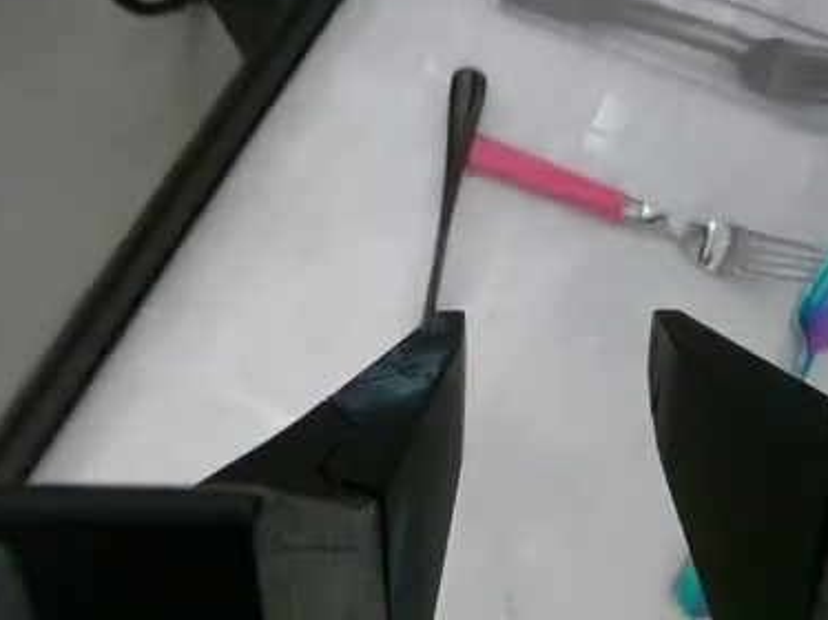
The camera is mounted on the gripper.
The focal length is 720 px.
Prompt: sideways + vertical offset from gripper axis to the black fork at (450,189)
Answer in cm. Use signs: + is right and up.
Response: -3, -5

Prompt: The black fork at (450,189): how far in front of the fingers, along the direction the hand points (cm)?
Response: 26

